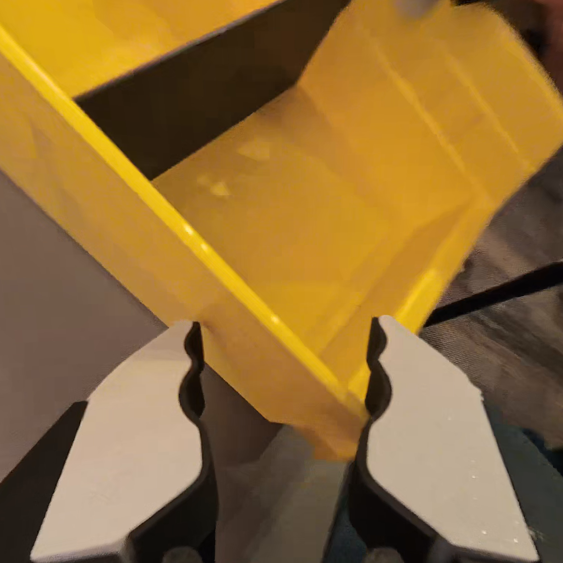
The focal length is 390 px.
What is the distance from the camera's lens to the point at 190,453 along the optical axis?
7.1 cm

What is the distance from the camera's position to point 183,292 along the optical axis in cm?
13.3

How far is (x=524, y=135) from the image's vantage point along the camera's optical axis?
22.7cm

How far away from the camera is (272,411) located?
0.164 metres

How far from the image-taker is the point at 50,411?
6.07 inches

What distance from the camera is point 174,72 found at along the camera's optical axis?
16.0cm

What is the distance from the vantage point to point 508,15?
0.715ft

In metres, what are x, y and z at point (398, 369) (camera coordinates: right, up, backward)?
(0.030, -0.024, -0.096)

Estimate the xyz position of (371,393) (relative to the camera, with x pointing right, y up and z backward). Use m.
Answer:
(0.025, -0.032, -0.100)

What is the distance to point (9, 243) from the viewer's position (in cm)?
17.5

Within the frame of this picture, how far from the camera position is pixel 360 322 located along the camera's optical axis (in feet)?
0.694

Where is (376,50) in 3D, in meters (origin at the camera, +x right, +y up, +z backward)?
(0.055, 0.125, -0.250)
